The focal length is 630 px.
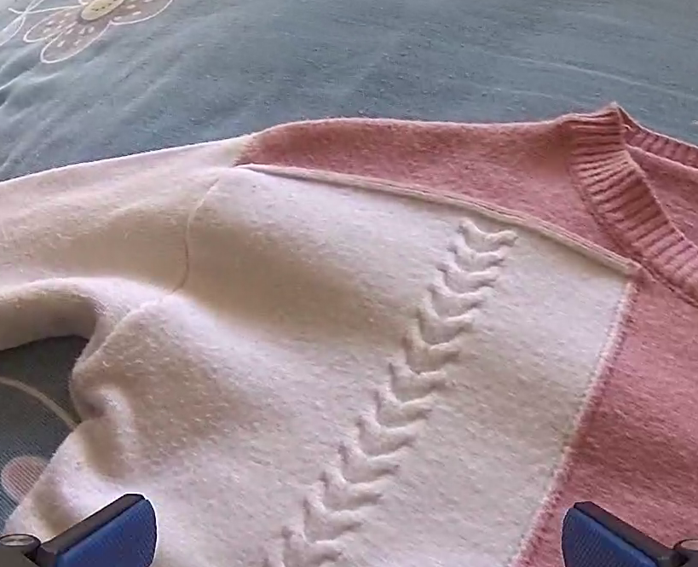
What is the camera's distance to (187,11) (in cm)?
44.2

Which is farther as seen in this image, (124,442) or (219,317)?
(219,317)

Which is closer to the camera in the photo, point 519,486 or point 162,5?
point 519,486

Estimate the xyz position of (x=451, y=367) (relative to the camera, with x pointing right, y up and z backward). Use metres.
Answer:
(0.033, -0.027, -0.202)

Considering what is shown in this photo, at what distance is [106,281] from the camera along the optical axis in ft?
0.814

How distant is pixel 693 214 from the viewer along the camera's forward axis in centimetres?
22.6

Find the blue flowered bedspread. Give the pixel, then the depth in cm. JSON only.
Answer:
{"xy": [348, 1], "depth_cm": 38.8}

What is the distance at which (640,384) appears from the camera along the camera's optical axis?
0.593 feet

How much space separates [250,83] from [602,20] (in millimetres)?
207

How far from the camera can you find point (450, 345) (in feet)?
0.677

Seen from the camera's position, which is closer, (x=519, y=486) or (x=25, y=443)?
(x=519, y=486)

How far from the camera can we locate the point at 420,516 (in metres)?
0.172

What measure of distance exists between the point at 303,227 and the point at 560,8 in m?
0.227

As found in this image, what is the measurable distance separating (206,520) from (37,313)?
0.114m

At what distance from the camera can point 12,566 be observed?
0.247ft

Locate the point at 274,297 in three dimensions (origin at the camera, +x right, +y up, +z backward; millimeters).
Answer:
(-27, -5, -232)

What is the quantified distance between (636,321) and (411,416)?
8.3 centimetres

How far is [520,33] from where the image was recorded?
0.333m
